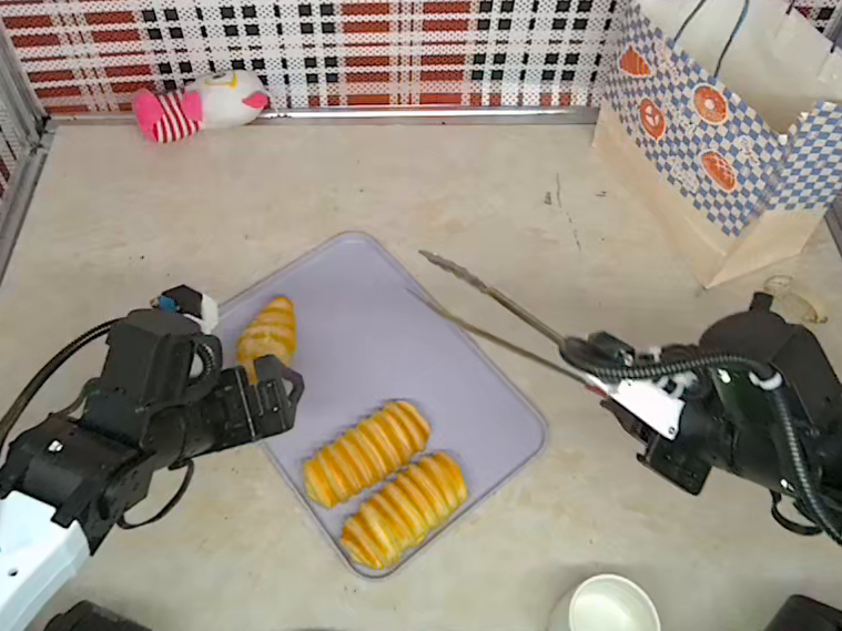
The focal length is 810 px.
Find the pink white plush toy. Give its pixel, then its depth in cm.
(163, 115), 115.1 cm
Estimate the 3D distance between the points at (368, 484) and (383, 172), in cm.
47.0
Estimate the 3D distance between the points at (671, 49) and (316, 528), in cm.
65.9
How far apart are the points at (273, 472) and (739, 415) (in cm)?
52.5
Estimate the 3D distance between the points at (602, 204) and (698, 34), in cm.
29.1
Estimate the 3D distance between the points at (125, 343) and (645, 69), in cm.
69.9
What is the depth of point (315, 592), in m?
0.82
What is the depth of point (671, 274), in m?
1.05
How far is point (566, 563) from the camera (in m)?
0.83
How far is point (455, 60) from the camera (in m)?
1.23
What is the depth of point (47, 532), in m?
0.50
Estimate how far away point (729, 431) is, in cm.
57.8
